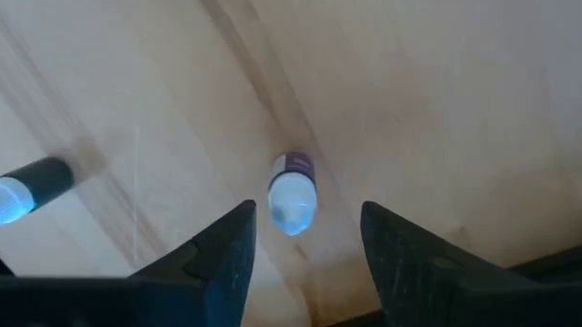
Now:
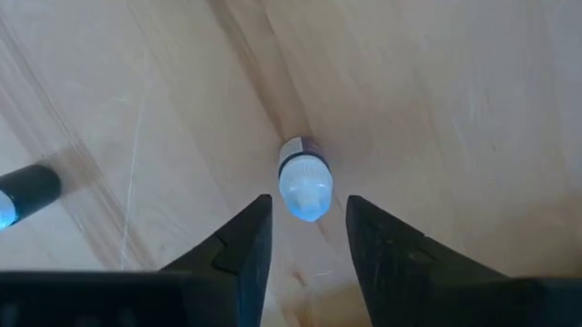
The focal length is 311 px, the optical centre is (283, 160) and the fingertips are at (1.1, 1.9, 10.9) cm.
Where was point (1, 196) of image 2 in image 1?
[19, 186]
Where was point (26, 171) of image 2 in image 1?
[40, 163]
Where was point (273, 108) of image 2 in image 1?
[267, 97]
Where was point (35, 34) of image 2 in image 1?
[33, 31]
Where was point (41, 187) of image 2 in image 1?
[55, 177]
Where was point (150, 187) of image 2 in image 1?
[154, 174]
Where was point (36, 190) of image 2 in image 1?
[51, 180]
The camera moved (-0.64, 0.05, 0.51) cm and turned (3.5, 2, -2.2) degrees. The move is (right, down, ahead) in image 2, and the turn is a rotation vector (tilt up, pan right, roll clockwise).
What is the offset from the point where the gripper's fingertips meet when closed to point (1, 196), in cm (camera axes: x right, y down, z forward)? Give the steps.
In image 1: (19, 186)
Lens distortion: small
Without the rotation = (19, 186) rotated by (-3.5, -2, 2.2) degrees = (-3, 196)
Shift in x = -3 − 1 = -4 px, too small to triangulate
Depth by eye ≈ 11.2 cm
Right of the camera = (x − centre x) × depth ÷ focal length = (1 − 283) × 11.2 ÷ 311 = -10.2 cm
Down from the camera = (y − centre y) × depth ÷ focal length = (196 − 160) × 11.2 ÷ 311 = 1.3 cm
Offset = (right, down, depth) − fingertips = (-10.2, 1.3, 11.2) − (1.1, 1.9, 10.9) = (-11.3, -0.6, 0.3) cm
If I closed now, would that point be between the fingertips? no
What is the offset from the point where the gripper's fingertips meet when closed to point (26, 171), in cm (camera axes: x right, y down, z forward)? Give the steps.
In image 1: (40, 163)
Lens distortion: small
Without the rotation = (40, 163) rotated by (-3.5, -2, 2.2) degrees = (21, 173)
Shift in x = 21 − 26 = -5 px, too small to triangulate
Depth by eye ≈ 12.9 cm
Right of the camera ≈ -10.9 cm
Down from the camera ≈ 0.4 cm
Offset = (right, down, depth) − fingertips = (-10.9, 0.4, 12.9) − (1.1, 1.9, 10.9) = (-12.0, -1.5, 2.0) cm
If I closed now, would that point be between the fingertips? no
